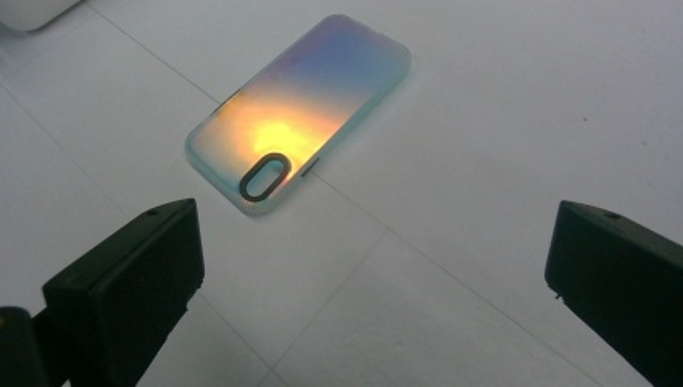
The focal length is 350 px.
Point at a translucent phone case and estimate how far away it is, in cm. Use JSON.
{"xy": [261, 141], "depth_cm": 21.8}
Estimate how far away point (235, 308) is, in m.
0.184
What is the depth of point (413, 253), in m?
0.186
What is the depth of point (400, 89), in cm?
23.1
